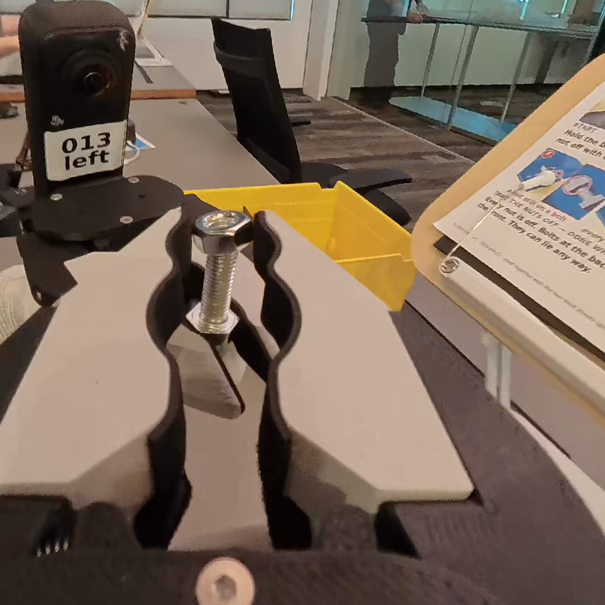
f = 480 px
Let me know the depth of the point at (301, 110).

The z-distance from the camera to the point at (301, 110) is 466.0cm.

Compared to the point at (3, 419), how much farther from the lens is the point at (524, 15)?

From the camera, the point at (524, 15) is more distant than the point at (3, 419) by 438.3cm.

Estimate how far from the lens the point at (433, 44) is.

In this image, the depth of the point at (433, 44) is roughly 492.7cm.

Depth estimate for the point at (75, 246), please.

Seen from the camera, the point at (75, 246) lies at a depth of 18.6cm.

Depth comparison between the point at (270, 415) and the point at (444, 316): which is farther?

Of the point at (270, 415) and the point at (444, 316), the more distant from the viewpoint is the point at (444, 316).

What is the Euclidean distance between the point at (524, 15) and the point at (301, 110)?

Between the point at (524, 15) and the point at (301, 110), the distance is 208.6cm.

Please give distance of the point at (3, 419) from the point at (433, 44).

The 3D distance between the point at (3, 419) and the point at (433, 44) comes to 569.5cm.

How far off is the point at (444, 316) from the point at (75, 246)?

As the crow flies, the point at (75, 246) to the point at (444, 316) is 49.9cm.

